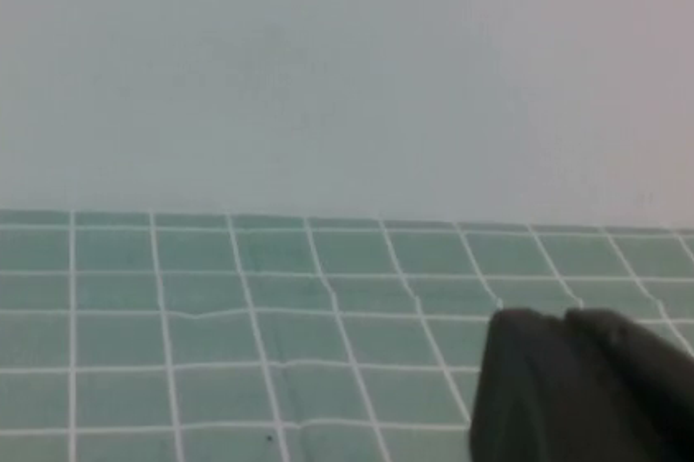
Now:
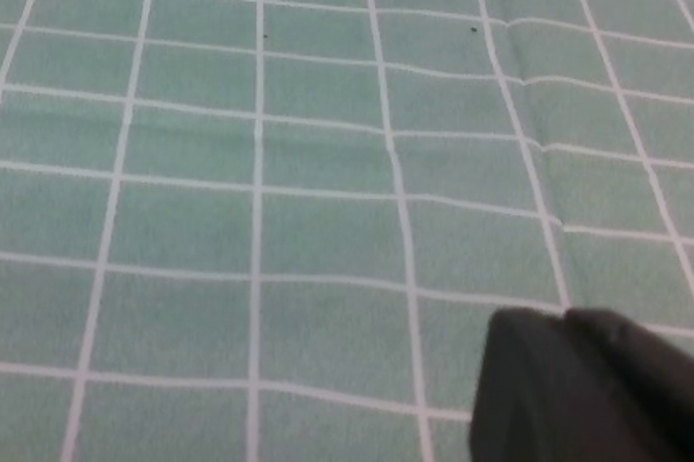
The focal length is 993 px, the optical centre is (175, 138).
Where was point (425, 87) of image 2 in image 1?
out of view
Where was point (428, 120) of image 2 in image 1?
out of view
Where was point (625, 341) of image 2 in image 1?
on the gripper
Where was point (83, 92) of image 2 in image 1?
out of view
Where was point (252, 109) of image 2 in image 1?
out of view
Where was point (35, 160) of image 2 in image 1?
out of view
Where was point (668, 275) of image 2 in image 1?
out of view
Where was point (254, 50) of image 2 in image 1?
out of view
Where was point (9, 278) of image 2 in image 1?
out of view
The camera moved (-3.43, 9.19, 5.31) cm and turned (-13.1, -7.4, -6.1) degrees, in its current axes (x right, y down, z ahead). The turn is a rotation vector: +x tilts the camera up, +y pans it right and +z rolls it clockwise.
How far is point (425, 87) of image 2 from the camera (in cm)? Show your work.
Match in image 1: out of view, so can't triangulate
Estimated depth ≈ 42.7 cm
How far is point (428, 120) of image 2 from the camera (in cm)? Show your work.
Match in image 1: out of view, so can't triangulate
Estimated depth ≈ 41.1 cm
